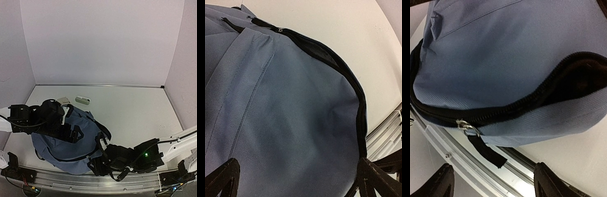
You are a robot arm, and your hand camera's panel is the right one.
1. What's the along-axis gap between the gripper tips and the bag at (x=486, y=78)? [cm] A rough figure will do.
9 centimeters
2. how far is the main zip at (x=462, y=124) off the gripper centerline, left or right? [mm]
25 millimeters left
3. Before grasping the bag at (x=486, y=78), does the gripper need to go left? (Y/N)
Y
